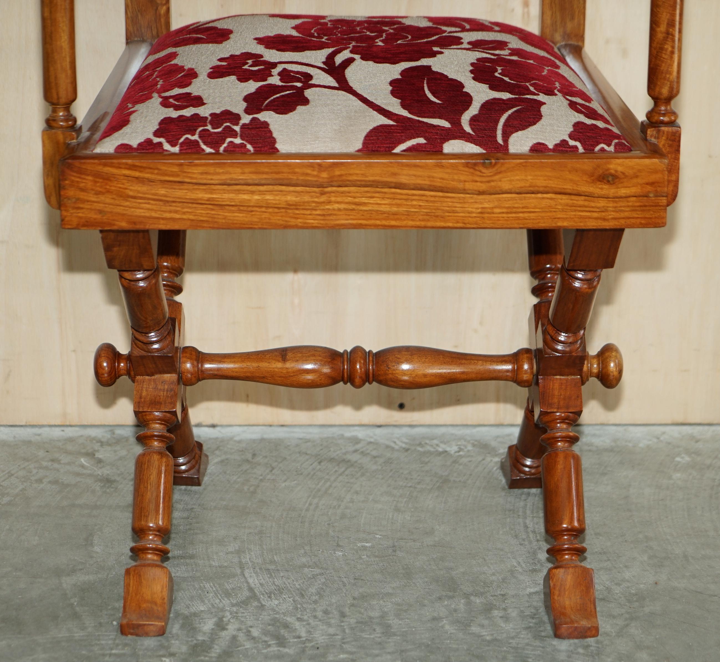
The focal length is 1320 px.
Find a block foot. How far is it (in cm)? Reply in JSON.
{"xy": [572, 601], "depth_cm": 123.8}
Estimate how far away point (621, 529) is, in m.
1.409
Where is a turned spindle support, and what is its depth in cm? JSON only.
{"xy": [356, 365], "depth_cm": 130.1}
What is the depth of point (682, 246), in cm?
159.9
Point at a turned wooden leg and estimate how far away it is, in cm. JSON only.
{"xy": [559, 422], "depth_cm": 128.6}
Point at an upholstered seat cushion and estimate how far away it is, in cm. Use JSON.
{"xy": [358, 90], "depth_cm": 112.5}
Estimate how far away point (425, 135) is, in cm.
108.3
